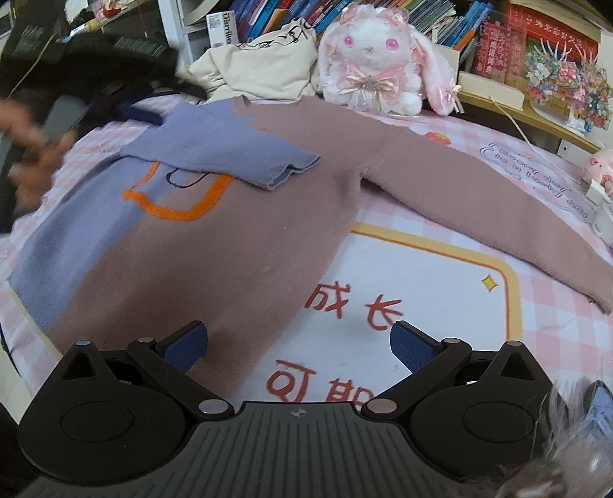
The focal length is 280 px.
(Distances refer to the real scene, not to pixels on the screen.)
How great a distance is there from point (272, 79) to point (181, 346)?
485mm

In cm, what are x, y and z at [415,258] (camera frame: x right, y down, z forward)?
(8.9, 0.3, 20.1)

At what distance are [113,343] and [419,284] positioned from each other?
220 mm

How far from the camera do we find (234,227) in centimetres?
22.8

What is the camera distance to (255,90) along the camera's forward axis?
45.0 cm

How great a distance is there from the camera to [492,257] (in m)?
0.194

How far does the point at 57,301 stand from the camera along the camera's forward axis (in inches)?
7.79

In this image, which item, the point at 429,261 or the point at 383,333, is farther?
the point at 429,261

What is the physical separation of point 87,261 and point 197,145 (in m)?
0.203

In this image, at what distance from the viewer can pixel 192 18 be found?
45.3cm

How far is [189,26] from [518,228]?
0.731 m

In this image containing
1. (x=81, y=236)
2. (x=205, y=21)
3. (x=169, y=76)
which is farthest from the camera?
(x=205, y=21)

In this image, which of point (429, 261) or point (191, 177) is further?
point (191, 177)

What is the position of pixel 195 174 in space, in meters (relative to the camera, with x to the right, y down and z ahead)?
(-0.110, -0.088, 0.292)

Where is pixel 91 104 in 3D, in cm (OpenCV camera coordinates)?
(-16.0, -11.8, 15.8)

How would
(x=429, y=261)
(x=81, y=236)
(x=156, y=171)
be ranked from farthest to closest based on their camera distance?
(x=156, y=171) → (x=81, y=236) → (x=429, y=261)

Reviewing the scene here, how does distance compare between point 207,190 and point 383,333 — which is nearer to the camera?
point 383,333

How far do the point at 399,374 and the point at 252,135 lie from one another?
1.016 feet

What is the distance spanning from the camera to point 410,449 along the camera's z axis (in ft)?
0.137

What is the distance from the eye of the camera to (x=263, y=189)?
0.850 feet

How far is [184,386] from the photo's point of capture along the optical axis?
6.2 centimetres

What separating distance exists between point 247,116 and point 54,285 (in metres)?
0.345

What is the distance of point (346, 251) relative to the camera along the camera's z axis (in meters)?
0.212
